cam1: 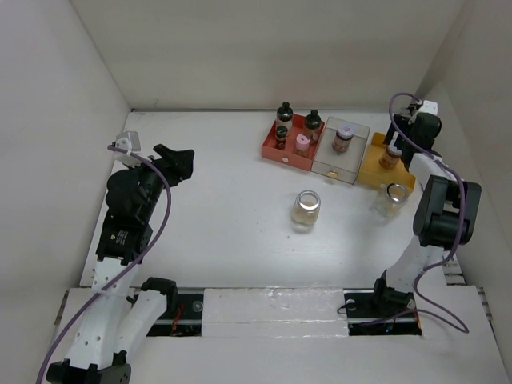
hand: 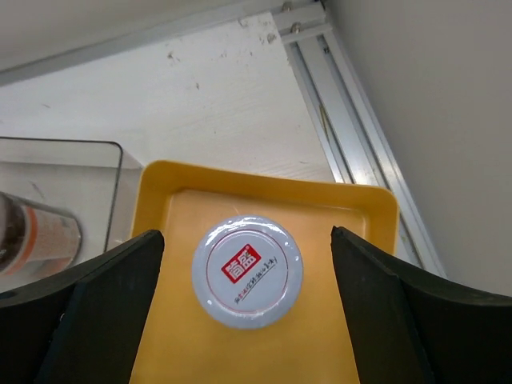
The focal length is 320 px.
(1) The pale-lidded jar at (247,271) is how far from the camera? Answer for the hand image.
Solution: It's about 0.168 m away.
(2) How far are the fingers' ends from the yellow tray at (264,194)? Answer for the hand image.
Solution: That's about 0.114 m.
